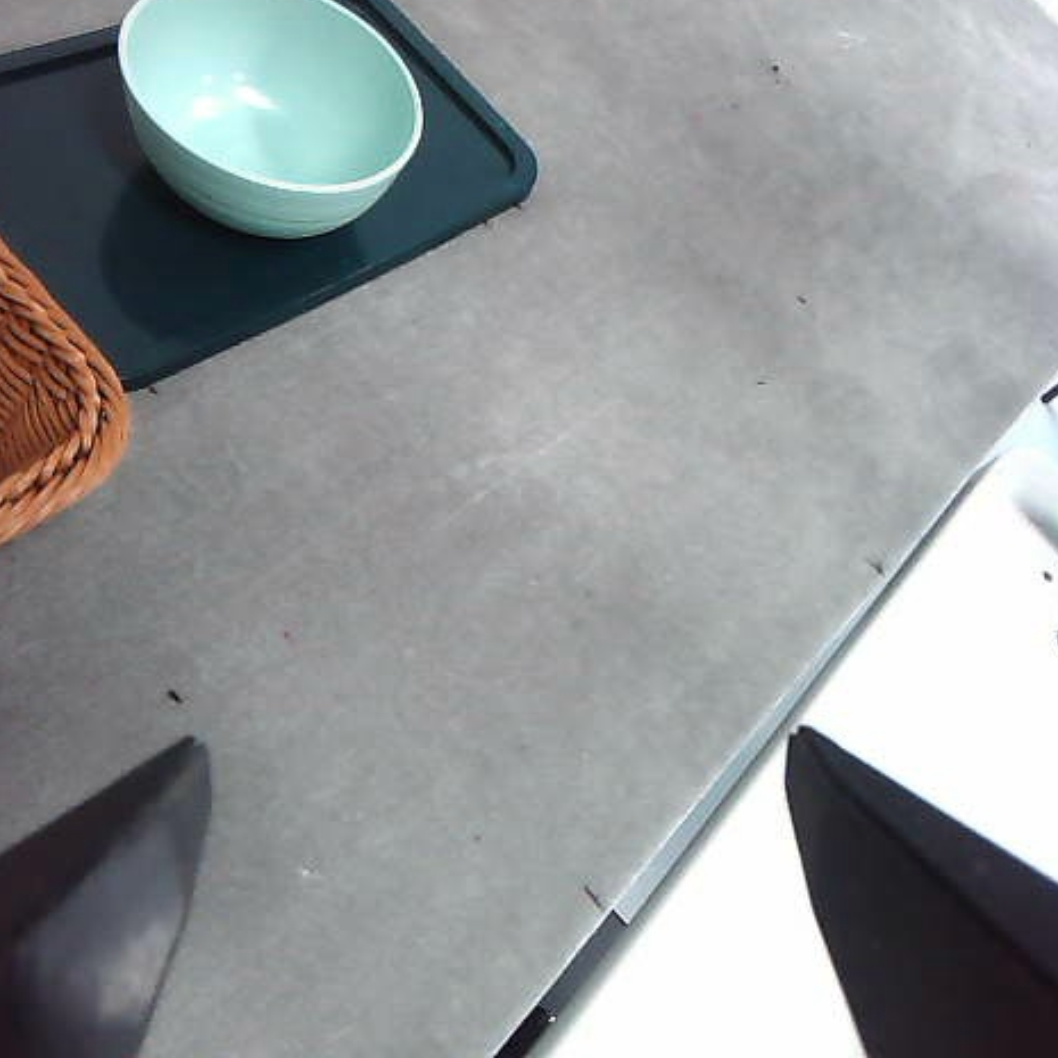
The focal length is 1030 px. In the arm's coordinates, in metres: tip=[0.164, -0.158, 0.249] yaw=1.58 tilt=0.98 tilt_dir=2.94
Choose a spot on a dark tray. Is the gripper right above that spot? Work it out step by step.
Dark tray: pixel (26, 126)
Spot straight below the gripper: (276, 1037)
Gap right in the image ≈ -0.144 m
Gap up in the image ≈ 0.332 m
Image right, in the arm's axes = (cos(yaw), sin(yaw)) = (cos(1.58), sin(1.58)) = (-0.009, 1.000)
Image up, in the arm's axes = (-sin(yaw), cos(yaw)) = (-1.000, -0.009)
Move = gap right · image right + gap up · image up = -0.144 · (-0.009, 1.000) + 0.332 · (-1.000, -0.009) = (-0.331, -0.147) m
Target = tip + move = (0.164, -0.158) + (-0.331, -0.147) = (-0.167, -0.305) m
Distance to move = √((-0.331)² + (-0.147)²) = 0.362 m
Lined up (within 0.02 m)? 0.362 ≥ 0.02, so no
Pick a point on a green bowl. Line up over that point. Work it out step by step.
Green bowl: pixel (274, 108)
Spot straight below the gripper: (276, 1037)
Gap right in the image ≈ -0.048 m
Gap up in the image ≈ 0.376 m
Image right, in the arm's axes = (cos(yaw), sin(yaw)) = (cos(1.58), sin(1.58)) = (-0.009, 1.000)
Image up, in the arm's axes = (-sin(yaw), cos(yaw)) = (-1.000, -0.009)
Move = gap right · image right + gap up · image up = -0.048 · (-0.009, 1.000) + 0.376 · (-1.000, -0.009) = (-0.376, -0.051) m
Target = tip + move = (0.164, -0.158) + (-0.376, -0.051) = (-0.212, -0.209) m
Distance to move = √((-0.376)² + (-0.051)²) = 0.379 m
Lined up to begin with (within 0.02 m)? 0.379 ≥ 0.02, so no
